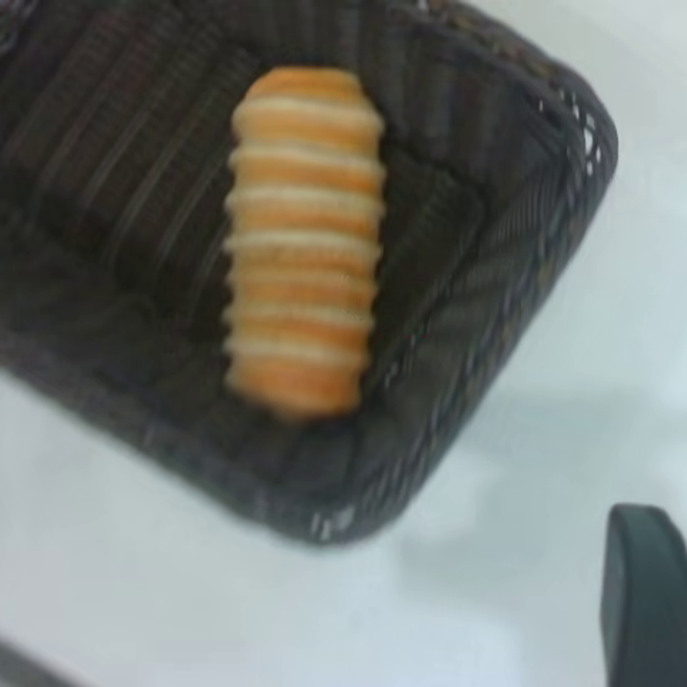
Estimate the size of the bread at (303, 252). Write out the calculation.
True span ≈ 14.4 cm
Edges: (298, 417), (310, 69)
Apparent span = √((310 - 298)² + (417 - 69)²) = 348 px
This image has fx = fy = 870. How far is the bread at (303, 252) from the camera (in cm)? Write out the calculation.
Depth = focal length × true span / apparent span = 870 × 14.4 / 348 = 36.0 cm
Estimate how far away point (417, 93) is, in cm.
35.4
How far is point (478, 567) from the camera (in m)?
0.392
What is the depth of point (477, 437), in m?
0.397
